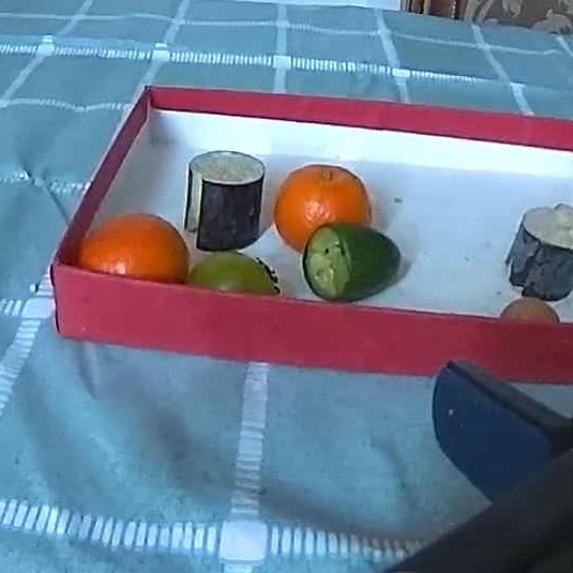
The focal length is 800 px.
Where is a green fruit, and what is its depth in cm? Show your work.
Pixel: (243, 273)
Edges: (193, 267), (274, 276)
Apparent size = sqrt((274 - 193)**2 + (276 - 267)**2) = 81 px
Actual size ~ 3.0 cm
Depth = focal length * actual size / apparent size = 800 * 3.0 / 81 = 29.6 cm
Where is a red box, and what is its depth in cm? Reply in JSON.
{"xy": [308, 332], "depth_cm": 27.7}
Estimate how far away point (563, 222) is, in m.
0.323
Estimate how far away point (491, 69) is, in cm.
60.2
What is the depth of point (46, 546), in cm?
21.2
